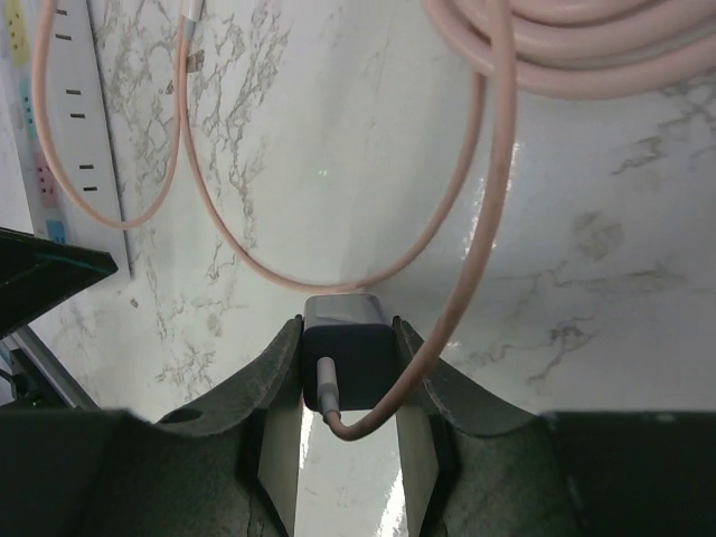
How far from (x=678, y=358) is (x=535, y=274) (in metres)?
0.041

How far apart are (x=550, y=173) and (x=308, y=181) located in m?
0.093

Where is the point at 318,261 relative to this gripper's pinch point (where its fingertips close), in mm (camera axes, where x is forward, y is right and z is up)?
(35, -14, 24)

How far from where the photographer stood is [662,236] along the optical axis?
0.109 m

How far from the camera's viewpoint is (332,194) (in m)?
0.172

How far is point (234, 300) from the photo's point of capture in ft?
0.742

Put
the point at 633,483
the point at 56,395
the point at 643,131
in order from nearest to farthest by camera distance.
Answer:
the point at 633,483 < the point at 643,131 < the point at 56,395

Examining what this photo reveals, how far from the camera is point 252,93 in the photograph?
188 mm

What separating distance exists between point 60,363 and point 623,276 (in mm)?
486

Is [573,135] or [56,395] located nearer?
[573,135]

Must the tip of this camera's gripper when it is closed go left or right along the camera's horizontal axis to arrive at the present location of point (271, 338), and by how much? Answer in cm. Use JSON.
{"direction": "left", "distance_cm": 4.0}

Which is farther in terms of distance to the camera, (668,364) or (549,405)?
(549,405)

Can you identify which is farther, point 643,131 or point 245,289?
point 245,289

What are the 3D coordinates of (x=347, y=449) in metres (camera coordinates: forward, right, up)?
(0.197, -0.004, -0.081)

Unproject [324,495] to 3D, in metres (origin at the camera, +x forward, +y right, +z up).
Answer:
(0.215, -0.015, -0.111)

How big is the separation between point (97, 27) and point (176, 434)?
29.8 centimetres

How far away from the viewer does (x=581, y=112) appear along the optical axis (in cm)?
11.4

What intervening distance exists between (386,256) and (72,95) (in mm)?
222

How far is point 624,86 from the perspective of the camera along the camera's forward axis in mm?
104

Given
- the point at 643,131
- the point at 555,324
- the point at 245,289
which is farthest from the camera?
the point at 245,289

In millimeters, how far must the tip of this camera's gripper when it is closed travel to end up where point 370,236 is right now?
37

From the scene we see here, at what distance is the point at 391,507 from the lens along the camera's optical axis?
0.188 metres

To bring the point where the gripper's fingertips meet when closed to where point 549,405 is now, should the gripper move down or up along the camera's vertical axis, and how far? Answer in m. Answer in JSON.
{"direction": "down", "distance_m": 0.022}

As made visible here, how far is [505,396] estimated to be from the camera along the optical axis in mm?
144

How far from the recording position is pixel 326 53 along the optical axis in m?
0.160

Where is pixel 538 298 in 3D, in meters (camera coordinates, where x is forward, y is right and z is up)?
(0.131, 0.055, -0.009)
